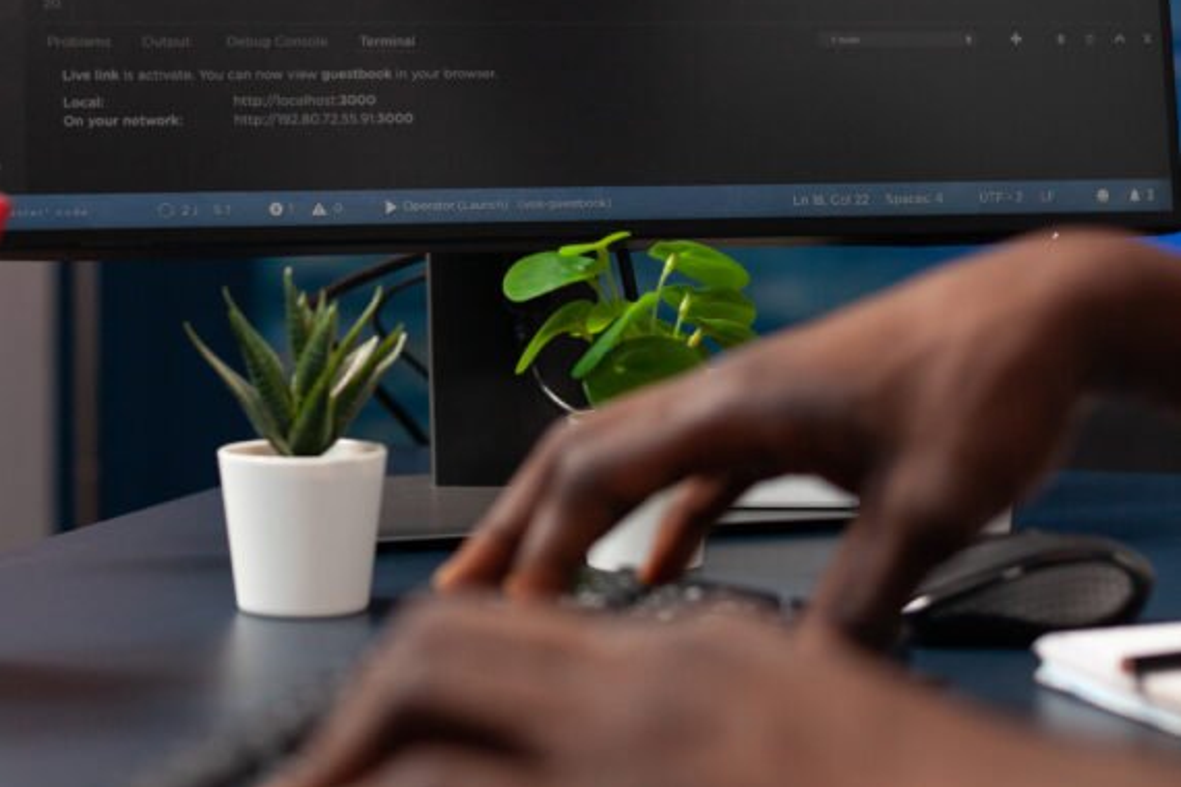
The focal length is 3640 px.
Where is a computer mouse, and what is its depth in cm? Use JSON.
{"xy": [1026, 589], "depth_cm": 137.4}
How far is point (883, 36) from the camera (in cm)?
170.1
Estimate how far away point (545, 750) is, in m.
0.957
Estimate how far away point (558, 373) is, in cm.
168.3
